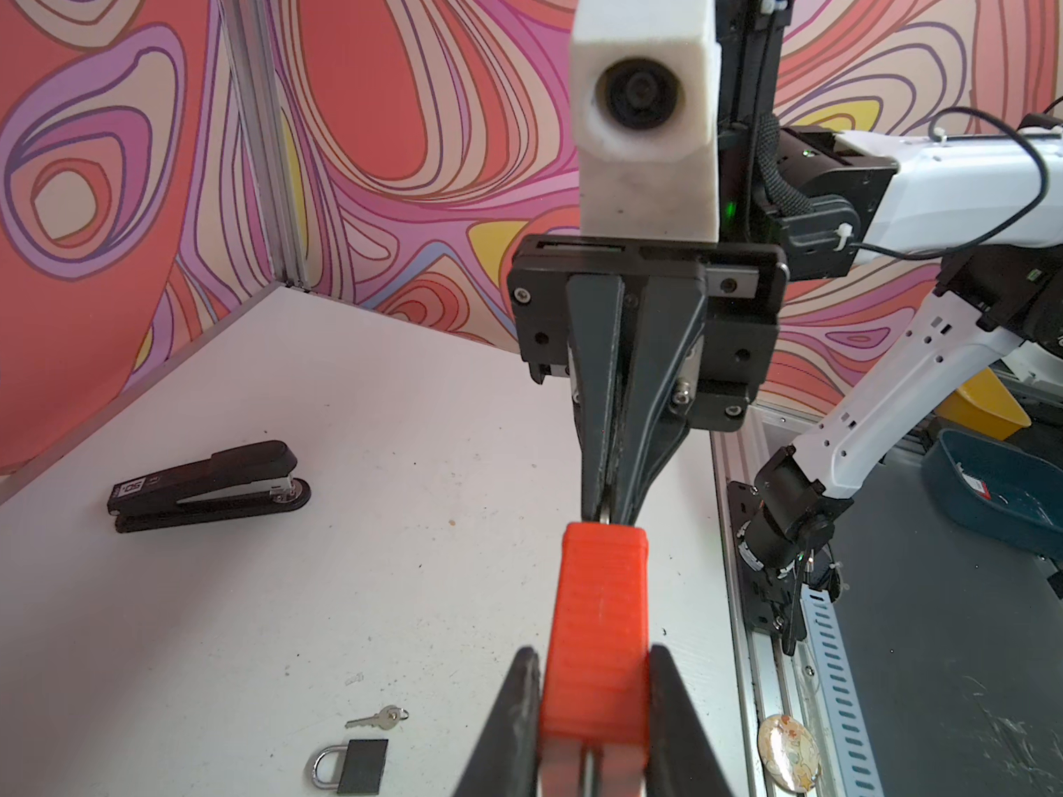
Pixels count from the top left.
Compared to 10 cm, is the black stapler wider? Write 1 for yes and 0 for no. 0
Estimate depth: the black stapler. 47.7 cm
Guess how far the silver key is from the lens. 38.2 cm
